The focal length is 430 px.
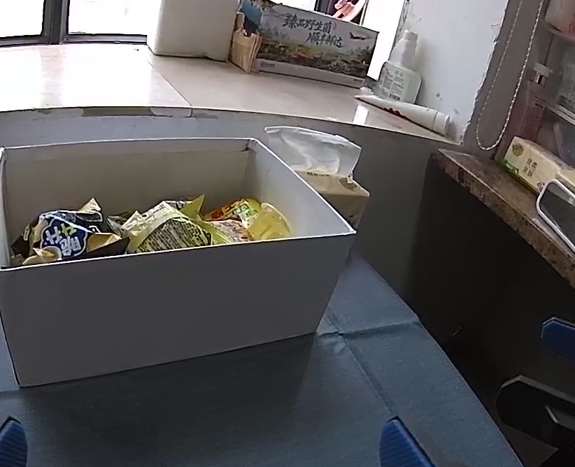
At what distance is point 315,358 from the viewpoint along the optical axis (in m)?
0.397

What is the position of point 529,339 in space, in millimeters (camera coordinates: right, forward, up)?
(802, 1209, -303)

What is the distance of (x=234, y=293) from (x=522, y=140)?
0.723 meters

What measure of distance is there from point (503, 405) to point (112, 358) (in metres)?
0.279

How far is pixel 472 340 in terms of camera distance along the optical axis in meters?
1.406

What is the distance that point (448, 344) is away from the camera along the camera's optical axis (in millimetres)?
1353

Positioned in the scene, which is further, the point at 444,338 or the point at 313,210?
the point at 444,338

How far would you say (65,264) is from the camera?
0.241 meters

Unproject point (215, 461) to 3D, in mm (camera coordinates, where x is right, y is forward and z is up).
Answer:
(-48, 279, -165)

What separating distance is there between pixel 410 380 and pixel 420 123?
0.583m

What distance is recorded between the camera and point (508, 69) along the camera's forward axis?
2.409 feet

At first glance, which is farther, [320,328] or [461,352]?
[461,352]

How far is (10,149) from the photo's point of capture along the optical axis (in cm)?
35.8

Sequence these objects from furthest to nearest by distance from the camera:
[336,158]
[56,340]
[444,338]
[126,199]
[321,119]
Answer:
[444,338], [321,119], [336,158], [126,199], [56,340]

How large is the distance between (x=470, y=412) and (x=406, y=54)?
747 millimetres

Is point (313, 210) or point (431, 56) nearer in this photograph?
point (313, 210)

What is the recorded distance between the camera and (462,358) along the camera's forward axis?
1.360m

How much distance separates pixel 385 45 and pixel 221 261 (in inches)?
35.59

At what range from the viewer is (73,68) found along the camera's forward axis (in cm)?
62.7

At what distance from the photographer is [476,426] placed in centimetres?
37.8

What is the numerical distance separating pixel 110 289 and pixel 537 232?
0.612 m

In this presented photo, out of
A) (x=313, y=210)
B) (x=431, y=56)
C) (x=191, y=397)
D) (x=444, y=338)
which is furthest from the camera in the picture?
(x=444, y=338)

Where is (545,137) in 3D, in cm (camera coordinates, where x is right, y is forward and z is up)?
(58.0, 81.7, 22.9)
